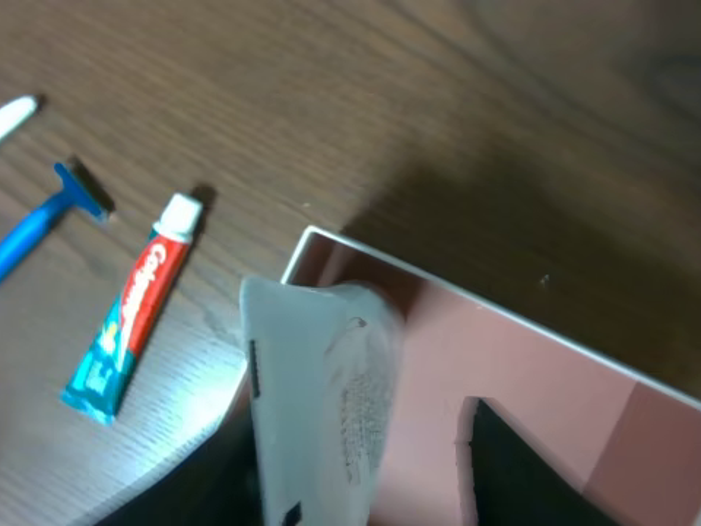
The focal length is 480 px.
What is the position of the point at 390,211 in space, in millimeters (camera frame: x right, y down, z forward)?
(23, -30, 273)

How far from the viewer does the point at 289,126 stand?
277mm

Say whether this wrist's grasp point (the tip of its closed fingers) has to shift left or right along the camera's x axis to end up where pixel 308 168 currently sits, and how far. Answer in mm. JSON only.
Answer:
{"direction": "left", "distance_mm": 27}

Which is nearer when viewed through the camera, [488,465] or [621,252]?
[488,465]

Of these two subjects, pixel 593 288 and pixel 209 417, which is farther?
pixel 209 417

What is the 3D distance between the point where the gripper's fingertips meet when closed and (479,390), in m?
0.194

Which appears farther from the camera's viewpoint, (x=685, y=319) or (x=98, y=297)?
(x=98, y=297)

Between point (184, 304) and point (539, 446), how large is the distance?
0.223m

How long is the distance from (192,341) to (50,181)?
0.427ft

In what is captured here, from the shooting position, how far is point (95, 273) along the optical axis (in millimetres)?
291

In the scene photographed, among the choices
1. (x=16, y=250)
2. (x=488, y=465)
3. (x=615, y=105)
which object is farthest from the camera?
(x=16, y=250)

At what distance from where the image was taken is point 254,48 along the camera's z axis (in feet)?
0.909

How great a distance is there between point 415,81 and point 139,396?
24.9 cm

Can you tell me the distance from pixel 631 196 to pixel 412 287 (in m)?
0.133

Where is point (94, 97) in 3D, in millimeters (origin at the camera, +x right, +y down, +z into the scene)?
(-154, -100, 287)

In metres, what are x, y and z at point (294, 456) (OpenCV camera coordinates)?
(-0.010, 0.033, 0.081)

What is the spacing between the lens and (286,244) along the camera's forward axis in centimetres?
27.9

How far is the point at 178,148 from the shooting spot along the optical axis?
283mm

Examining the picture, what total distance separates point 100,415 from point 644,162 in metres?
0.348

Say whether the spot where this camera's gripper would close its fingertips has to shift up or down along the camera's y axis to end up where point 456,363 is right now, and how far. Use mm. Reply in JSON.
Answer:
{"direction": "down", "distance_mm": 23}

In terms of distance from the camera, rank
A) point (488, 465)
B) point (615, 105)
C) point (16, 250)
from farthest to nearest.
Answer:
1. point (16, 250)
2. point (615, 105)
3. point (488, 465)

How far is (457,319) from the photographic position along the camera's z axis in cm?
27.0

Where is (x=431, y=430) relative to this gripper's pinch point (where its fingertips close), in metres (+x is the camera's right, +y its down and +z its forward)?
(0.044, 0.063, 0.179)

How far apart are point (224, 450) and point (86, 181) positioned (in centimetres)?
26.9

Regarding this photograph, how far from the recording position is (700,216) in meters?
0.257

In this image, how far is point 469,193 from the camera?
10.57 inches

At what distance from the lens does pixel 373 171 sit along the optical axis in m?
0.273
